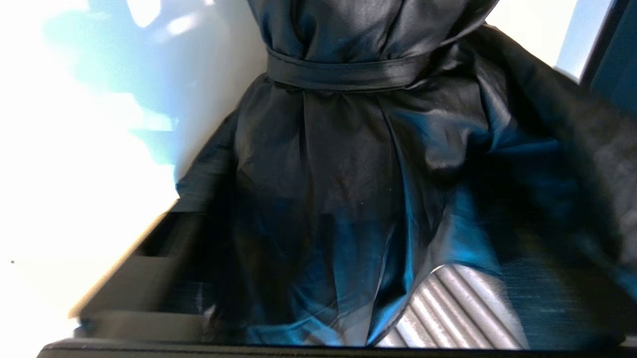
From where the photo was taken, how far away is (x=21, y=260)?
0.786 feet

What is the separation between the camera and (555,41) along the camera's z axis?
0.635 feet

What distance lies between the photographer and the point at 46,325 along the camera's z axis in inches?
9.80

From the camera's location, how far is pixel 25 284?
0.788 ft

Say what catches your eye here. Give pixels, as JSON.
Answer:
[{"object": "black fabric", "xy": [349, 174]}]

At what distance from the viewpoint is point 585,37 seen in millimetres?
208

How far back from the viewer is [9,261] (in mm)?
236

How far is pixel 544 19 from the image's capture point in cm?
17.7

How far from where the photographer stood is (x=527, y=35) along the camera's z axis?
0.589 feet
